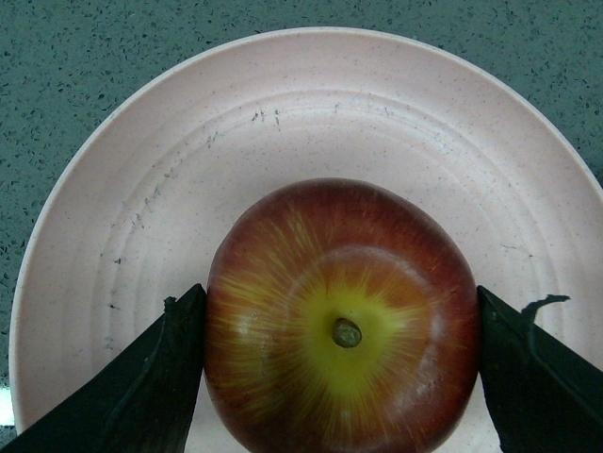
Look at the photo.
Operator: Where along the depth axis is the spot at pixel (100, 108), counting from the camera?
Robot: approximately 0.169 m
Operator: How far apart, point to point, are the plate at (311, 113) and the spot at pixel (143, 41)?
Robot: approximately 0.091 m
